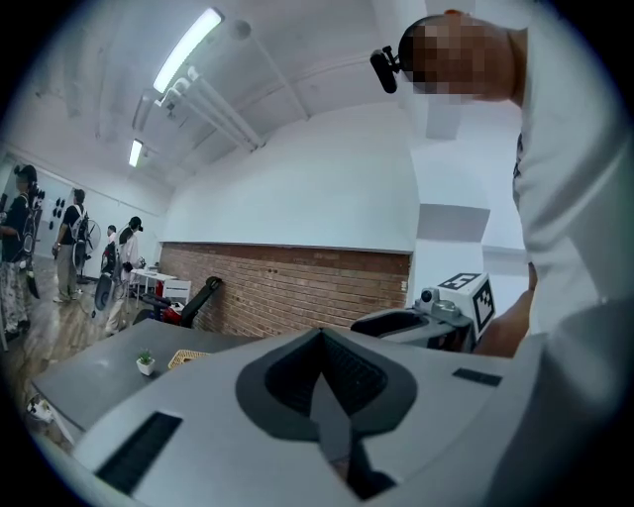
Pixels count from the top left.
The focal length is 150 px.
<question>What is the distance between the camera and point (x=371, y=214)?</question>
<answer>98 cm</answer>
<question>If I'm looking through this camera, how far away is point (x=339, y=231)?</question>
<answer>105 cm</answer>
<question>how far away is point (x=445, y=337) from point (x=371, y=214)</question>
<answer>96 cm</answer>
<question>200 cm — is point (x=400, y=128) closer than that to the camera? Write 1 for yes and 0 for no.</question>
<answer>1</answer>
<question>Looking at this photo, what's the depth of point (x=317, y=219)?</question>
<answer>114 cm</answer>
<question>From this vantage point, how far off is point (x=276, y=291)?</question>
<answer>131 cm</answer>
